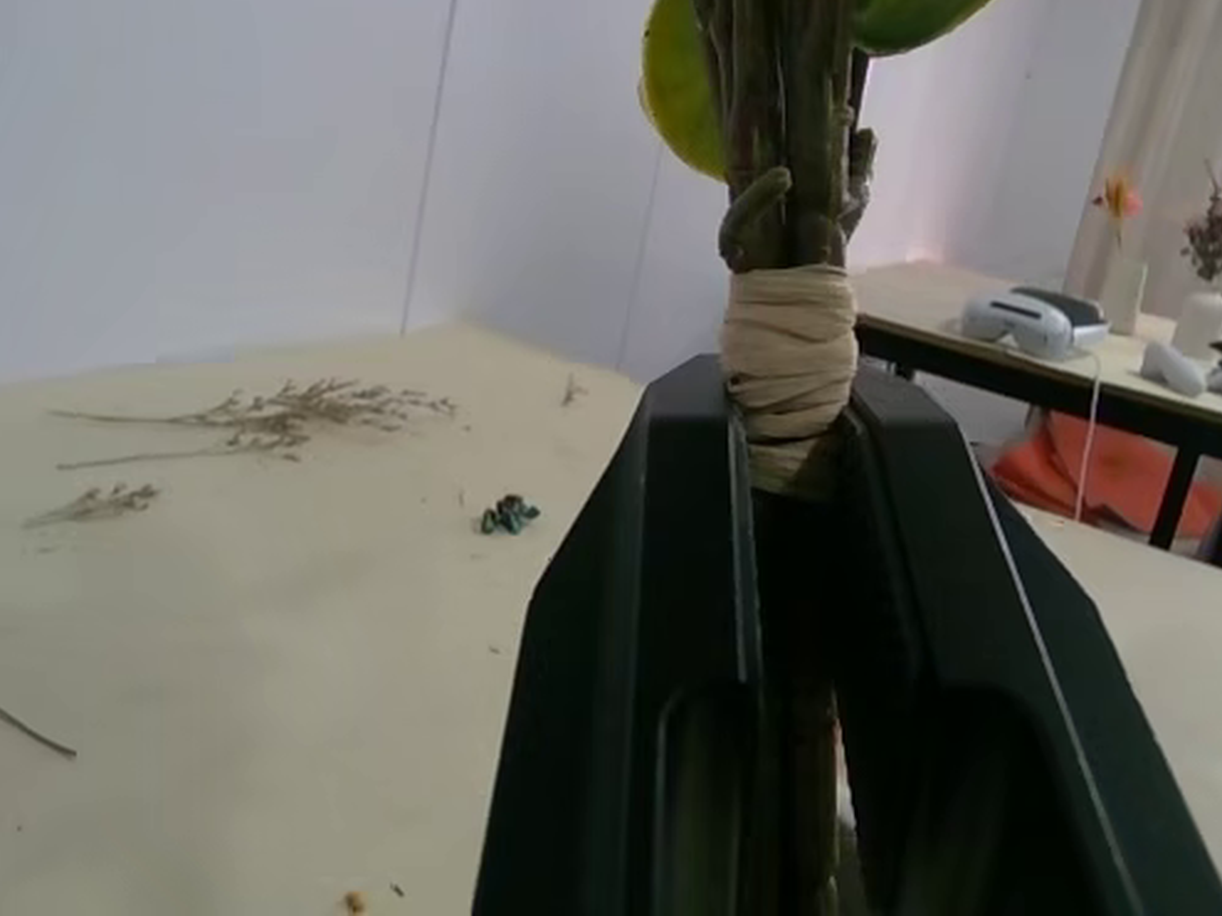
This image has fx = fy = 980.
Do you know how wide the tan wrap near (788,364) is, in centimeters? About 1.1 cm
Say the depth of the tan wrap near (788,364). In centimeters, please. About 8.2 cm
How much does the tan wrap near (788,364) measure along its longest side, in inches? About 0.7 in
